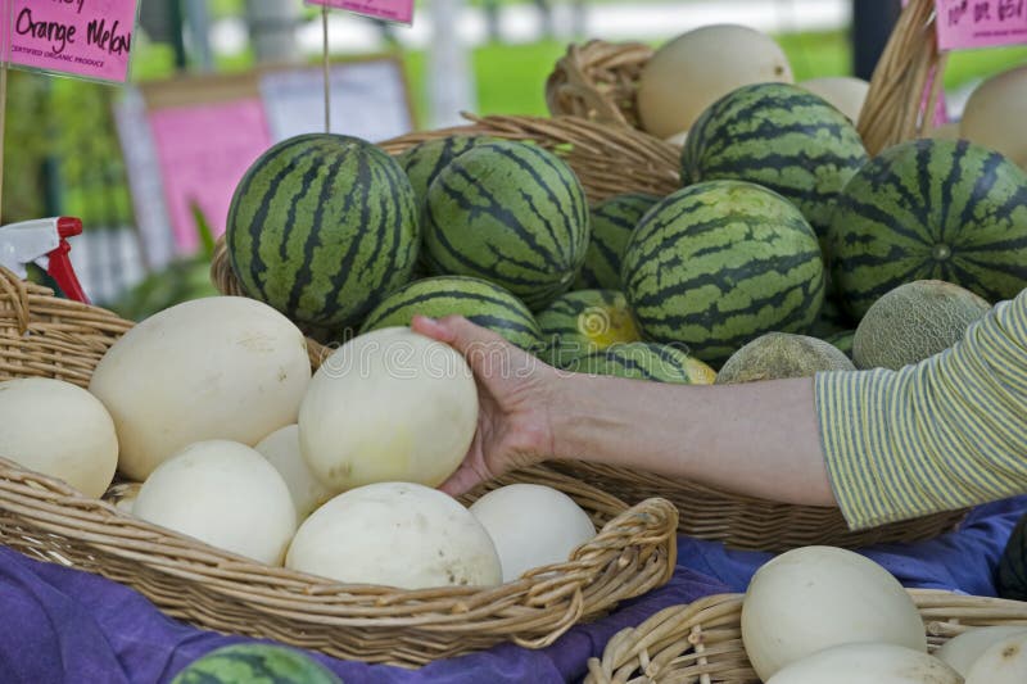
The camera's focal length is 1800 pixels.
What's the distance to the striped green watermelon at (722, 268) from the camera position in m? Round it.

The depth is 1.8 m.

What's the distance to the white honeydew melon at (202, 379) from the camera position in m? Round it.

The depth is 1.6 m.

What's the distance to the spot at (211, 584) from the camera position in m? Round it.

The depth is 1.3 m.

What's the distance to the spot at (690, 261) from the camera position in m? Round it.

The depth is 1.8 m.

